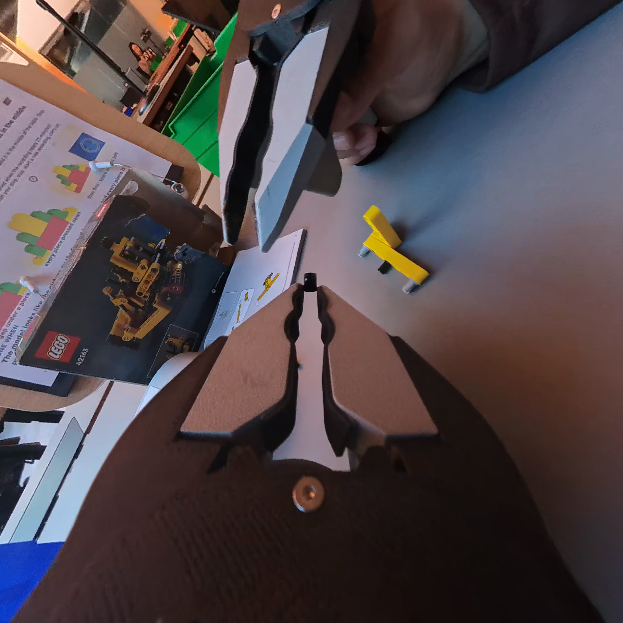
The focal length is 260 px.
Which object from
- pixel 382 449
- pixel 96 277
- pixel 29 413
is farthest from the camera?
pixel 29 413

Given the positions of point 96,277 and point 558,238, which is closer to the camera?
point 558,238

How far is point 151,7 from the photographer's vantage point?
177.44 inches

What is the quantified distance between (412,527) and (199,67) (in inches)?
24.81

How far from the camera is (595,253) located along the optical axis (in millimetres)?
112

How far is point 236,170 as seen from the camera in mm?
151

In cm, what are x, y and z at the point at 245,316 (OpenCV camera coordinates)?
(-6.1, 0.5, 24.4)

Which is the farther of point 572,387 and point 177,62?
point 177,62

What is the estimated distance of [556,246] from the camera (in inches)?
4.76

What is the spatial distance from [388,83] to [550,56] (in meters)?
0.101

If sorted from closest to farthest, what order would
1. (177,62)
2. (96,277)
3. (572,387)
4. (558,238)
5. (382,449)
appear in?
(382,449)
(572,387)
(558,238)
(96,277)
(177,62)

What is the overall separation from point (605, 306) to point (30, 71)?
54.1cm

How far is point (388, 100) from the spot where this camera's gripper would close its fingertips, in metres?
0.147

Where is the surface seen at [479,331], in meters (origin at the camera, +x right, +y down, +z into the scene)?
(0.082, 0.010, 0.127)

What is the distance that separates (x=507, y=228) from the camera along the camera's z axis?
13.7 centimetres

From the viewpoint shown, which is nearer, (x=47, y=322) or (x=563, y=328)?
(x=563, y=328)

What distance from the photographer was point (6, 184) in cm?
26.3

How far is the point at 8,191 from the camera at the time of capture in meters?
0.262

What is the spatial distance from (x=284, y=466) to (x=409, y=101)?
26.1cm

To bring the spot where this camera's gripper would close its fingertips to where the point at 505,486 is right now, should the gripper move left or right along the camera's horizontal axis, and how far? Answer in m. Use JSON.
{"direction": "right", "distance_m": 0.041}

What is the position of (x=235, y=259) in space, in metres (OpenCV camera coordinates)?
(-0.088, -0.060, 0.302)

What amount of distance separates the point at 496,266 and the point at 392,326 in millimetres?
61

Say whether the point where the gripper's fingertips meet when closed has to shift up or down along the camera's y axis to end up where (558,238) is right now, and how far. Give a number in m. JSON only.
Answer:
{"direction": "up", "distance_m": 0.019}

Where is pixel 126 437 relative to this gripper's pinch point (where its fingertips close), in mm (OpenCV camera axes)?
(-44, 45, -89)

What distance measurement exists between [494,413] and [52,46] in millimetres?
7786

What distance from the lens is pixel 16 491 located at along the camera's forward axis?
4.939 ft

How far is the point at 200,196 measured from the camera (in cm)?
49.3
